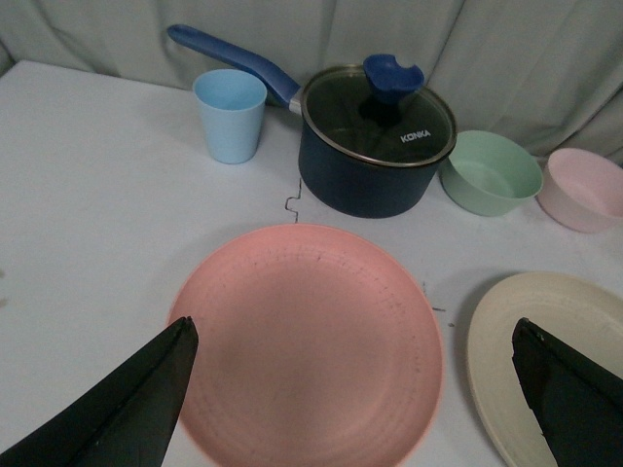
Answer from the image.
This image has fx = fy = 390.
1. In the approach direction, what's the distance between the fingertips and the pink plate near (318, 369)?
14.8 cm
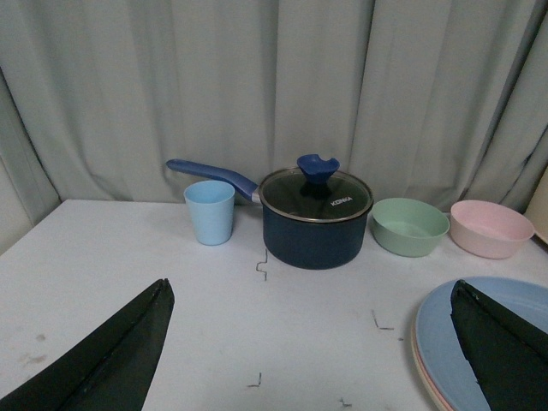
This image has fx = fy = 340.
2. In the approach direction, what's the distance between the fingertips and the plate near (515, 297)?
23.5 cm
